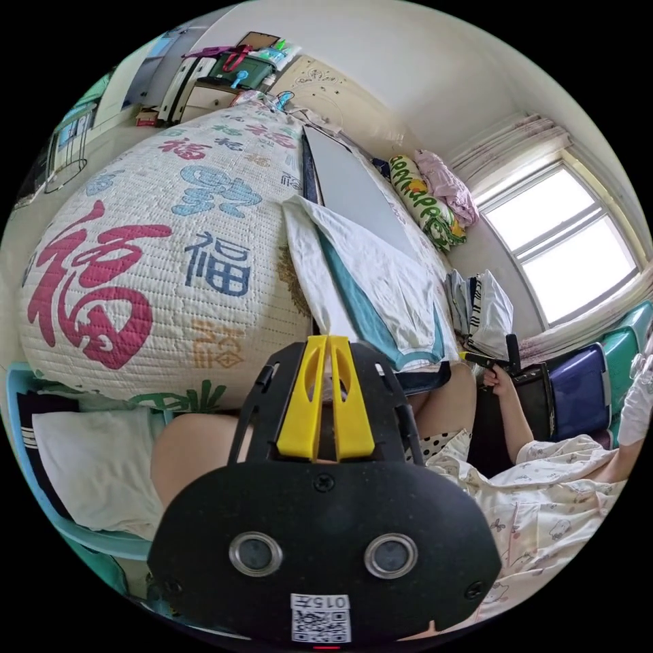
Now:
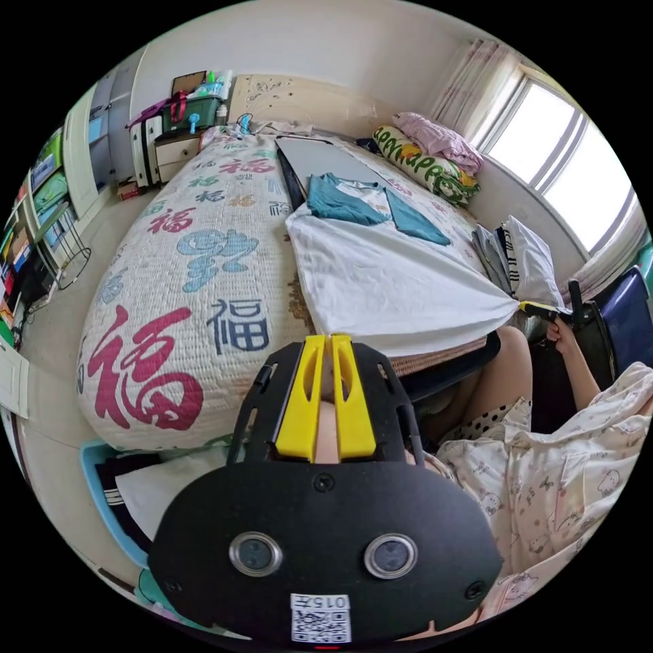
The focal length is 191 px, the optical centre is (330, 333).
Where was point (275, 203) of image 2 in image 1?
[288, 175]
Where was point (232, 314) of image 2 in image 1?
[216, 250]
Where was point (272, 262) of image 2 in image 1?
[270, 222]
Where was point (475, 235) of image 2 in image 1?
[449, 277]
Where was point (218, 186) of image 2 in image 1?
[240, 139]
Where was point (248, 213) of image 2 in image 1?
[260, 172]
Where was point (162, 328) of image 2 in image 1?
[134, 237]
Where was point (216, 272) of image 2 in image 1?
[211, 207]
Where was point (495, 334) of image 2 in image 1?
[447, 364]
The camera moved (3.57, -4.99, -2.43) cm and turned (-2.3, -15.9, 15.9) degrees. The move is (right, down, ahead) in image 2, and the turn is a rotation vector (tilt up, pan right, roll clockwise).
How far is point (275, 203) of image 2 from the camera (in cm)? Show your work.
Same point in image 1: (288, 175)
Lens distortion: too large to triangulate
Depth ≈ 43.7 cm
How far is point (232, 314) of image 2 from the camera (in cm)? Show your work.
Same point in image 1: (216, 250)
Lens distortion: too large to triangulate
Depth ≈ 26.0 cm
